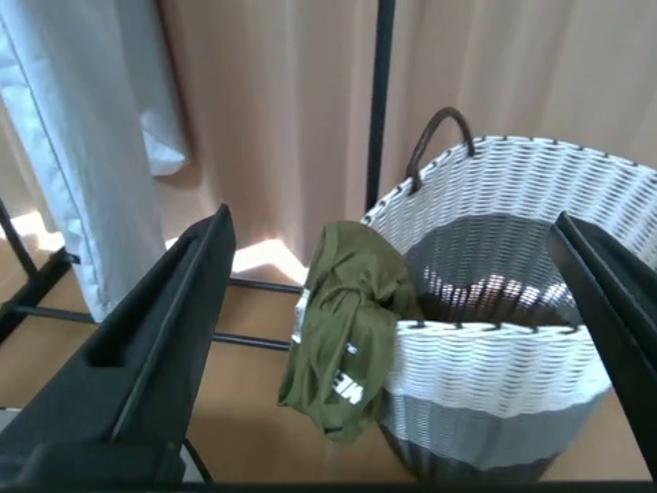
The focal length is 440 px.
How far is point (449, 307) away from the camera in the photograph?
32.70 inches

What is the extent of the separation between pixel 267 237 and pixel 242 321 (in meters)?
0.226

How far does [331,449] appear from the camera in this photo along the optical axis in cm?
78.2

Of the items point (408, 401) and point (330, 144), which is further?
point (330, 144)

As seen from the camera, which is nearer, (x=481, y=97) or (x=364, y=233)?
(x=364, y=233)

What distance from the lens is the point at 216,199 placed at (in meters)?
1.052

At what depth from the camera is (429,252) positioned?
28.46 inches

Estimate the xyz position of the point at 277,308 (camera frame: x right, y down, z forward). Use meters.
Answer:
(-0.109, 0.134, 0.971)

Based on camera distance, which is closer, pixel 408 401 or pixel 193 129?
pixel 408 401

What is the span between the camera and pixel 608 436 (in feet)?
2.469

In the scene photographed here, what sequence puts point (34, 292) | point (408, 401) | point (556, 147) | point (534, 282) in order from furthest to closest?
point (34, 292) → point (534, 282) → point (556, 147) → point (408, 401)

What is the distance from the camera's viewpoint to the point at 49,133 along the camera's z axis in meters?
0.515

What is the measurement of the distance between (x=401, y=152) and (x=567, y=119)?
1.010ft

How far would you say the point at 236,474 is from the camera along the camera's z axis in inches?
29.74

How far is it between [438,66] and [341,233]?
45.0cm

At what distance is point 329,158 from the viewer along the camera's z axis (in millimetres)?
921

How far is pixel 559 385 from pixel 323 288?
25.5 centimetres

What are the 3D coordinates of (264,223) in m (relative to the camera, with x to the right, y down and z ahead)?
(-0.148, -0.053, 1.070)

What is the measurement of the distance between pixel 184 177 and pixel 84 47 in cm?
48.5

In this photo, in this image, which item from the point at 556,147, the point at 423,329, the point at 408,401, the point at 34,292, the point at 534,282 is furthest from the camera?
the point at 34,292

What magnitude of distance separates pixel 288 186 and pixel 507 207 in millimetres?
461

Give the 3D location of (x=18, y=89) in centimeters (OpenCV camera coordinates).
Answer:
(-32.2, -16.3, 48.5)

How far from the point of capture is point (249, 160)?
3.154 ft
